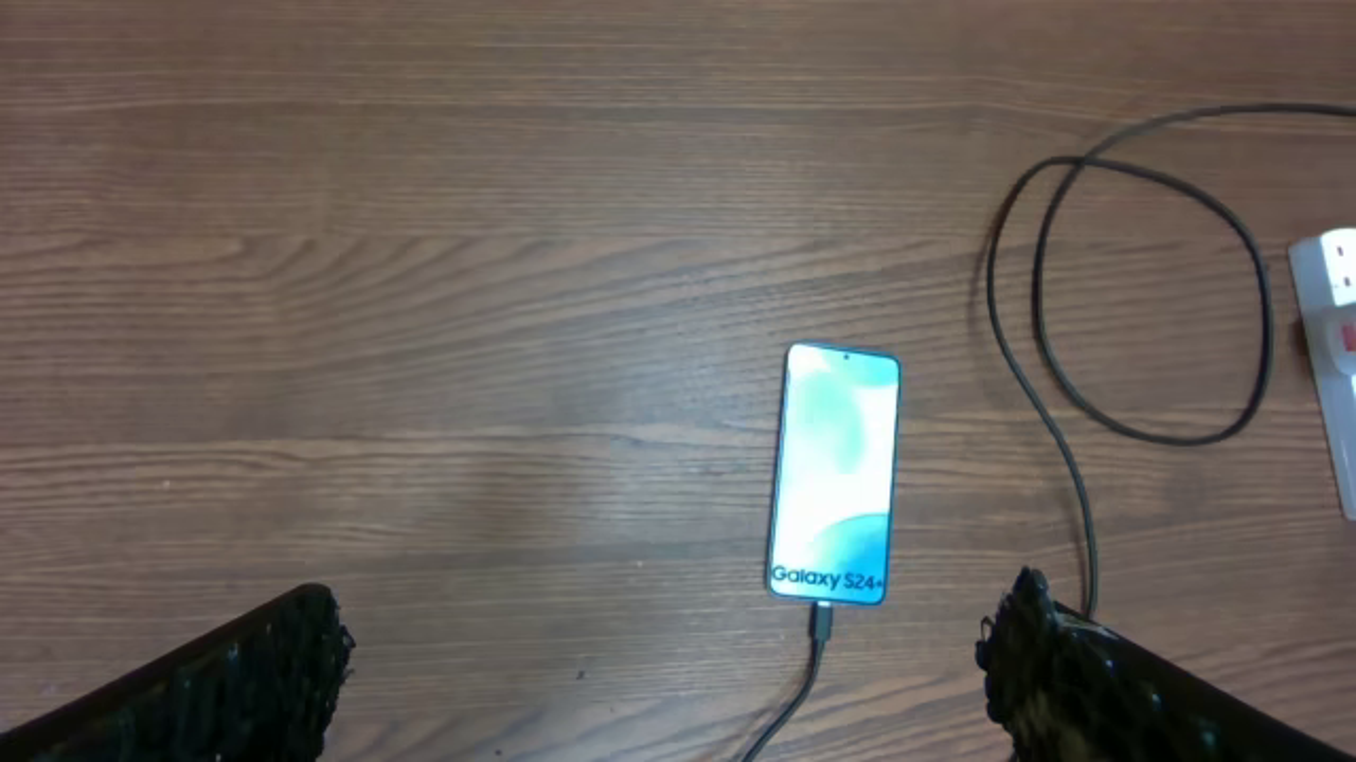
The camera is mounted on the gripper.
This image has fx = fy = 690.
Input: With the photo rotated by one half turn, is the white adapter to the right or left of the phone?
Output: Left
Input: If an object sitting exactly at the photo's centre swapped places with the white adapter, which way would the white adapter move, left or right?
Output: Left
